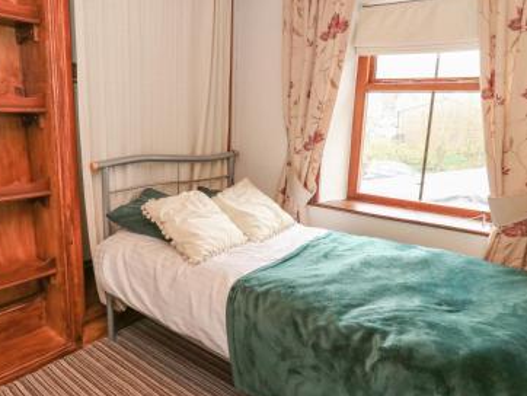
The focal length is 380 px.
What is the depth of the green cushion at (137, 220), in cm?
210.4
